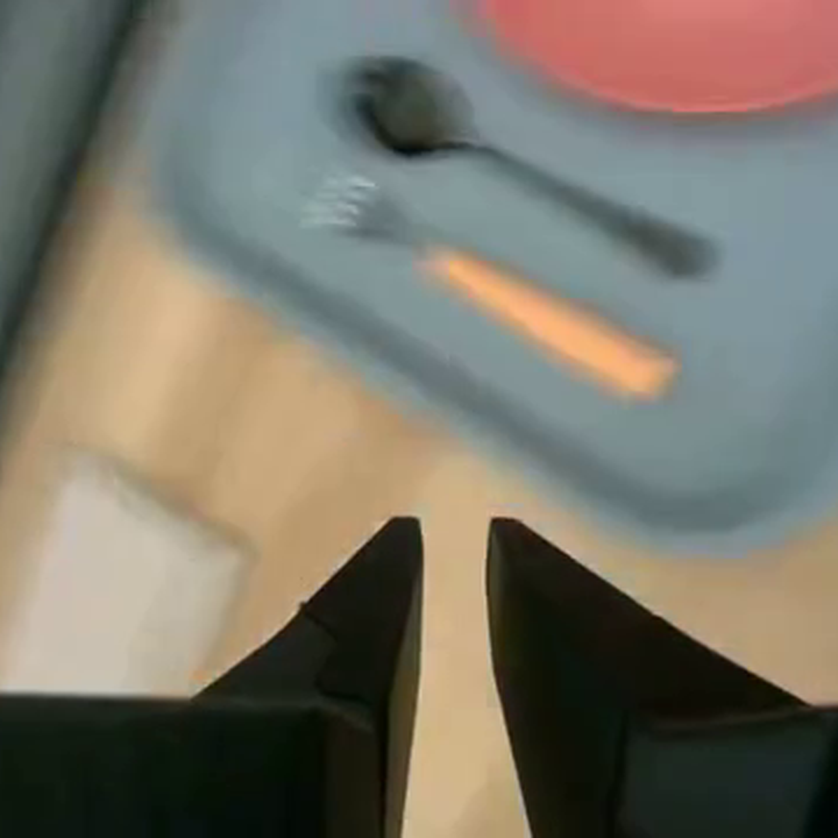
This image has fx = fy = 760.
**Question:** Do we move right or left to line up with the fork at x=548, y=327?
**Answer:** right

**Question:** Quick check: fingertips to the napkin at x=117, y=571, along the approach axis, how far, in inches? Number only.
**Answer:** 9.9

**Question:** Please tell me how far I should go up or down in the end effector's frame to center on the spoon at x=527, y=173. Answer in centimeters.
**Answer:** 4.8 up

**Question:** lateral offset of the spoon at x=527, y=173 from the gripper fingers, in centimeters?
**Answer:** 5.1 to the right

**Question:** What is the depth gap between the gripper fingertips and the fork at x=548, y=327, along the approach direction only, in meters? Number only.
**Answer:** 0.213

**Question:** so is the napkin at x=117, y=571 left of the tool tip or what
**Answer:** Yes.

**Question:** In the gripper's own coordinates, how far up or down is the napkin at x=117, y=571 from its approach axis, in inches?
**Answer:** 6.0 down

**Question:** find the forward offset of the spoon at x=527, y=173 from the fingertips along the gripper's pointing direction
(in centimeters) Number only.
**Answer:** 23.9

